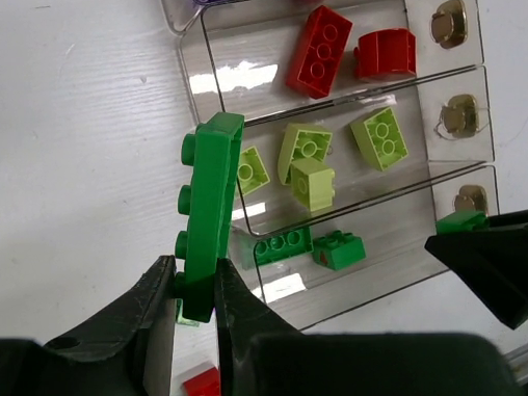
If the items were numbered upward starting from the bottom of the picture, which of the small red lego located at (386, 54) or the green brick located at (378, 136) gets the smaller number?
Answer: The green brick
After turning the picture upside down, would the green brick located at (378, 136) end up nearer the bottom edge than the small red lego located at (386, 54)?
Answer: No
